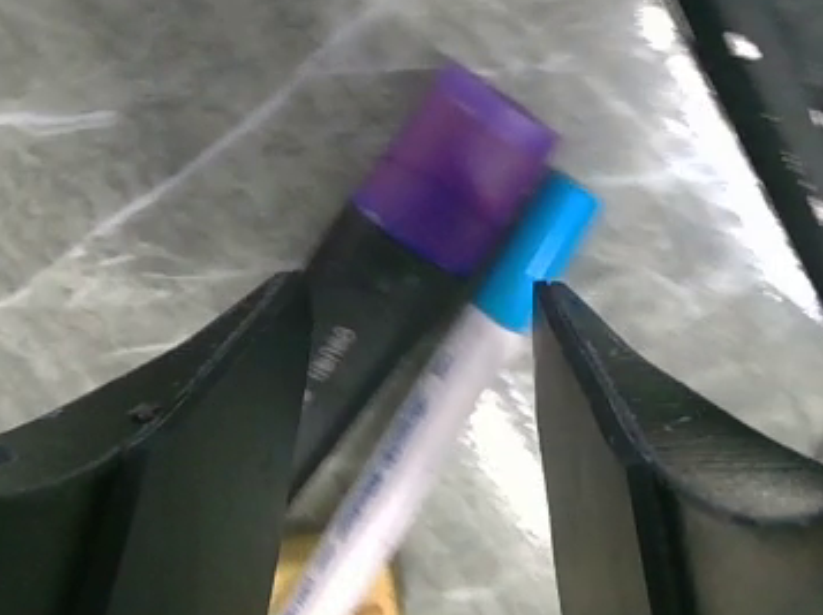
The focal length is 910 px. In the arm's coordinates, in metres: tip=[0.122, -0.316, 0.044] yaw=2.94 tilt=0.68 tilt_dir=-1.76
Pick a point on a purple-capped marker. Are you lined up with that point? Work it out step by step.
Purple-capped marker: pixel (446, 194)
Spot straight below the gripper: (425, 267)
Gap right in the picture: about 0.004 m
Gap up in the picture: about 0.014 m
Picture right, in the arm's axes = (cos(yaw), sin(yaw)) = (cos(2.94), sin(2.94)) = (-0.980, 0.200)
Picture up, in the arm's axes = (-sin(yaw), cos(yaw)) = (-0.200, -0.980)
Move = gap right * picture right + gap up * picture up = 0.004 * (-0.980, 0.200) + 0.014 * (-0.200, -0.980) = (-0.007, -0.013) m
Target = tip + move = (0.122, -0.316) + (-0.007, -0.013) = (0.115, -0.329) m
Length of the move = sqrt((-0.007)^2 + (-0.013)^2) = 0.015 m
Lined up (within 0.02 m)? 0.015 < 0.02, so yes
